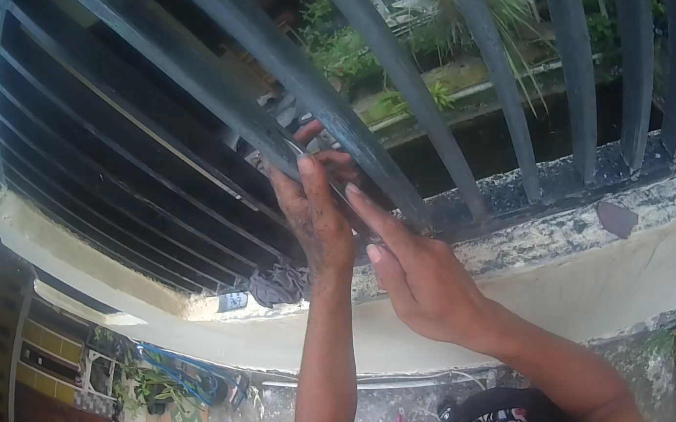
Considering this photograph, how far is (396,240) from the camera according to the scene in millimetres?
227

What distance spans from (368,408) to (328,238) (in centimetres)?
163.8

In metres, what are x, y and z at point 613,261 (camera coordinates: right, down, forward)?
(0.313, 0.049, 0.233)

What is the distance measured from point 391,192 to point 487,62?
1185mm

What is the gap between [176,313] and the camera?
0.616 m

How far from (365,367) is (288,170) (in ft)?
3.951

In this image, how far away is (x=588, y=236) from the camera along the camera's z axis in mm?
238

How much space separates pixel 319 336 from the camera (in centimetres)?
29.6

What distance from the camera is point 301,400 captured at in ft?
1.022

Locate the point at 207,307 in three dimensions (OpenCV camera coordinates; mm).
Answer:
(-294, 206, 600)

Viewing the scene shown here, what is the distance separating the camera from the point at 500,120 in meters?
1.281

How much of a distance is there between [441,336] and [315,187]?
0.161 m

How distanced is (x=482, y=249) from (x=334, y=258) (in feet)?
0.575

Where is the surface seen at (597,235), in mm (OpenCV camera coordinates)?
(272, 19, 229)

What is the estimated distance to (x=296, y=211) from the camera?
264 mm

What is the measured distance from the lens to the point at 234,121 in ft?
0.737

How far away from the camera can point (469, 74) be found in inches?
45.64
